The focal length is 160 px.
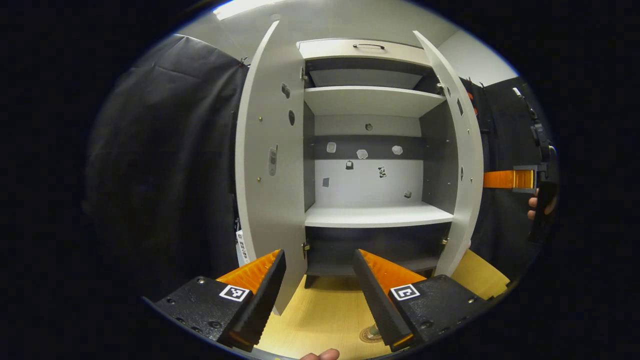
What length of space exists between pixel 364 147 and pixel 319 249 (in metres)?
0.514

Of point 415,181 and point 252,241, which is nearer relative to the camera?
point 252,241

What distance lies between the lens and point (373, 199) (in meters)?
0.672

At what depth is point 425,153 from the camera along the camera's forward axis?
580mm

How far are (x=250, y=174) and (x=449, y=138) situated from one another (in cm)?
57.7

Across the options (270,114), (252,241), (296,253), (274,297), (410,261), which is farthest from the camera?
(410,261)

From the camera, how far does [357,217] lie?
46.3 cm

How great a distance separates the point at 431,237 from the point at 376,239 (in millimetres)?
250

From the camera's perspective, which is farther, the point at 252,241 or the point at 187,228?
the point at 187,228

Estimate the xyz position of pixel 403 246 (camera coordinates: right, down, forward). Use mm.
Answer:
(346, 296, 537)

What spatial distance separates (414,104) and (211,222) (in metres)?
1.070

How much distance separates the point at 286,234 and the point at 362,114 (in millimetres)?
633

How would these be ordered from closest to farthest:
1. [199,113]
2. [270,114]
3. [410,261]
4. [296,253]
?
[270,114] → [296,253] → [410,261] → [199,113]

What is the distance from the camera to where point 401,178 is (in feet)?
2.105

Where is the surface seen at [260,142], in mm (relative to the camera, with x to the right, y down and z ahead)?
(-82, -65, 211)

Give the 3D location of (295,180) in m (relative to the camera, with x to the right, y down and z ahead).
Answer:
(-0.053, -0.005, 0.367)

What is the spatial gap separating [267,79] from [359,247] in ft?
2.192

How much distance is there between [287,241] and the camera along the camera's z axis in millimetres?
303

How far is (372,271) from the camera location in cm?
9.9

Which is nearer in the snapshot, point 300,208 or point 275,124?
point 275,124

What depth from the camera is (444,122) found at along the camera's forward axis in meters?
0.389

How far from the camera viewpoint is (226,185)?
2.273 ft

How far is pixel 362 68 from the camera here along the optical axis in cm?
45.8
